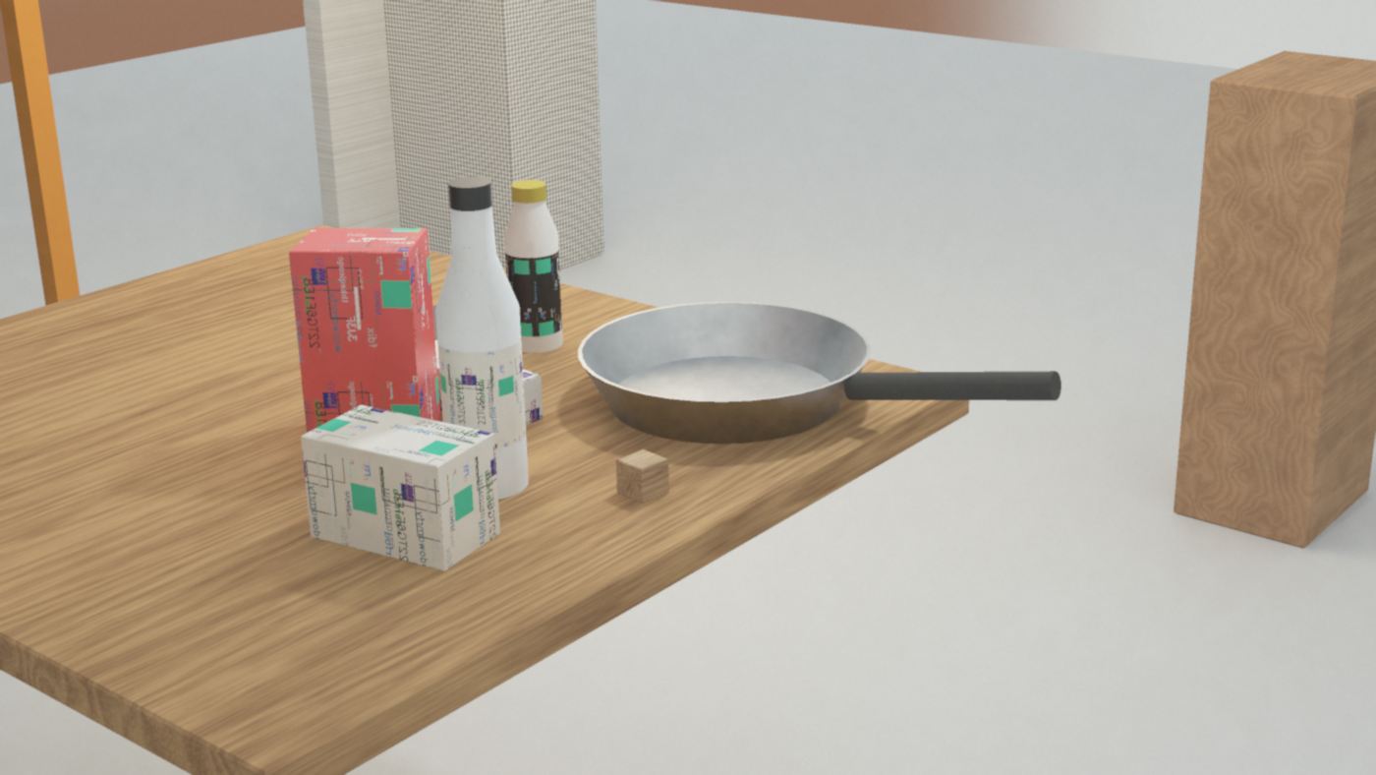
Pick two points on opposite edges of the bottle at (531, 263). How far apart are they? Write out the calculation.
Actual span ≈ 15.4 cm
Endpoints: (528, 180), (536, 352)
Span in pixels = √((536 - 528)² + (352 - 180)²) = 172 px
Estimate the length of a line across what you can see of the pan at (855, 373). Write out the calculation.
Actual span ≈ 38.9 cm
Endpoints: (588, 373), (1058, 373)
Span in pixels = 1058 - 588 = 470 px
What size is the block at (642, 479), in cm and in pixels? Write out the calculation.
Actual span ≈ 3.9 cm
Endpoints: (642, 449), (642, 502)
Span in pixels = 502 - 449 = 53 px
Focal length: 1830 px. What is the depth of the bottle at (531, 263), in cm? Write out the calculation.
Distance = focal length · actual span / span in pixels = 1830 · 15.4 / 172 = 163.8 cm
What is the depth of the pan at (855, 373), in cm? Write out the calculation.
Distance = focal length · actual span / span in pixels = 1830 · 38.9 / 470 = 151.5 cm
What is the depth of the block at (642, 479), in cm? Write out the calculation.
Distance = focal length · actual span / span in pixels = 1830 · 3.9 / 53 = 134.7 cm
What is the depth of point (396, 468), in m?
1.22
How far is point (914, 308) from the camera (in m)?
3.63
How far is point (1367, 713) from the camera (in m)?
2.19
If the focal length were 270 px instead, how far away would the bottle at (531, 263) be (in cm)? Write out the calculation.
Distance = focal length · actual span / span in pixels = 270 · 15.4 / 172 = 24.2 cm
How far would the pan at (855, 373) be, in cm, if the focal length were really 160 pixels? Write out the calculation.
Distance = focal length · actual span / span in pixels = 160 · 38.9 / 470 = 13.2 cm
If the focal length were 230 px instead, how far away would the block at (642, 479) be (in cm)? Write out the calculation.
Distance = focal length · actual span / span in pixels = 230 · 3.9 / 53 = 16.9 cm
